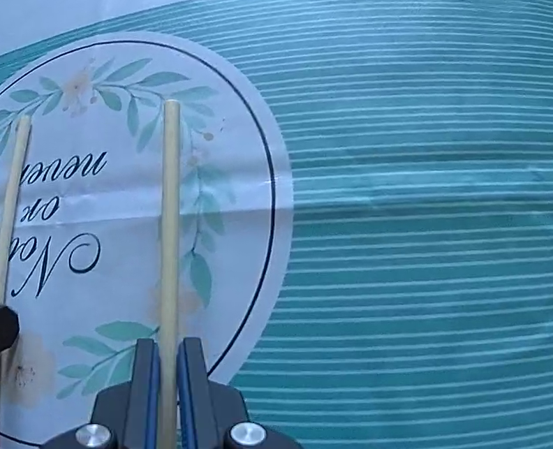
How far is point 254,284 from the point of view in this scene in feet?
0.437

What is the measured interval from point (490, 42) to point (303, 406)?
15.7cm

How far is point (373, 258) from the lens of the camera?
0.132 m

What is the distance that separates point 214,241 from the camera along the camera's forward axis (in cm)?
13.9

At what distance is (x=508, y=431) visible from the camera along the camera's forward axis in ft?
0.353

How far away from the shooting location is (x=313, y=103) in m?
0.152

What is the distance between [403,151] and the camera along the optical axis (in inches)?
5.59

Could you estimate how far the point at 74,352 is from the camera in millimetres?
132

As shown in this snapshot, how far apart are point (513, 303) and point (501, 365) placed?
0.019 meters

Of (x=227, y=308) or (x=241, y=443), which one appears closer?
(x=241, y=443)

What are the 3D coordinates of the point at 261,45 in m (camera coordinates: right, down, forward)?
(-0.003, -0.073, 0.165)

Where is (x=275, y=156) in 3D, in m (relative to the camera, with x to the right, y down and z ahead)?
(0.000, -0.023, 0.147)

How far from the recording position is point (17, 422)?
0.124 m

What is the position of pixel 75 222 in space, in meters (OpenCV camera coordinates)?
(-0.075, -0.001, 0.149)

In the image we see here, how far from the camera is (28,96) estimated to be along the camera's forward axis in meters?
0.177

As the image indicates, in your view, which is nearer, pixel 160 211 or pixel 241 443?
pixel 241 443

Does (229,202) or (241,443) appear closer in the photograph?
(241,443)

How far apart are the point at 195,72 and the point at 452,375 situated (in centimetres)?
14.4

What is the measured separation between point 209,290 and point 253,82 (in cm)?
8.1

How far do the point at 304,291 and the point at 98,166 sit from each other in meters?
0.092

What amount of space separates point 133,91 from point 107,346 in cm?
10.4
